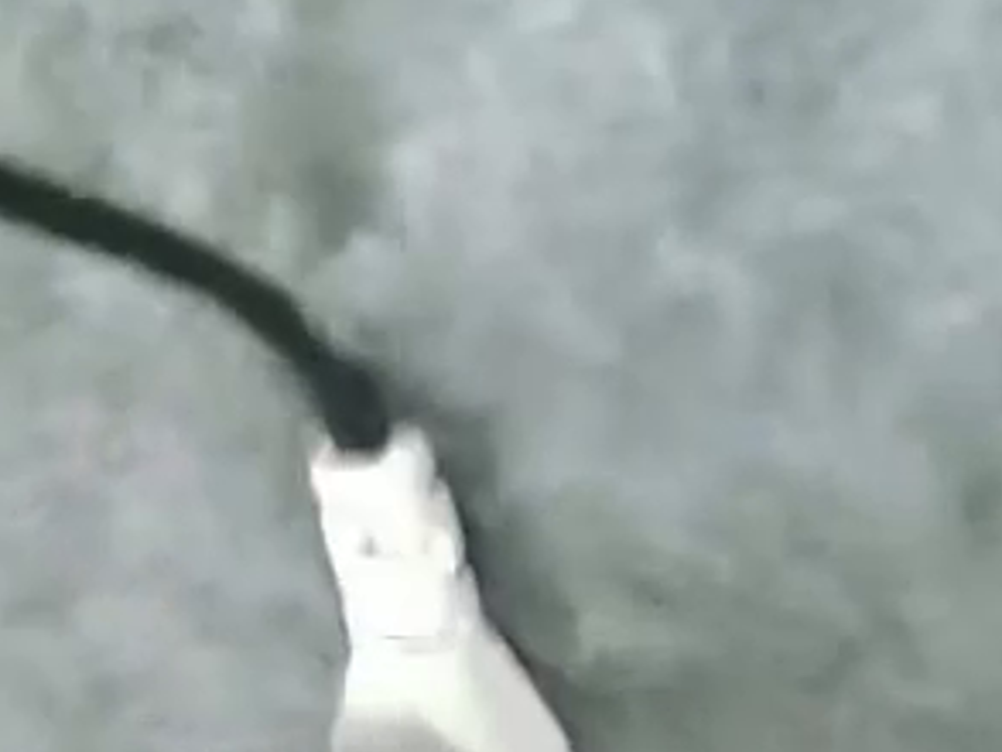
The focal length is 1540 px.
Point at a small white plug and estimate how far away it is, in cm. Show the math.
Location: (449, 736)
Edge pixels: (334, 747), (514, 657)
Size in pixels = sqrt((514 - 334)**2 + (747 - 657)**2) = 201 px
True size ~ 1.6 cm
Distance from the camera = focal length * true size / size in pixels = 1540 * 1.6 / 201 = 12.3 cm
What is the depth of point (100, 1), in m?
0.098
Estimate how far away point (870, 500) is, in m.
0.103
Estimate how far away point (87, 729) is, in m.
0.136
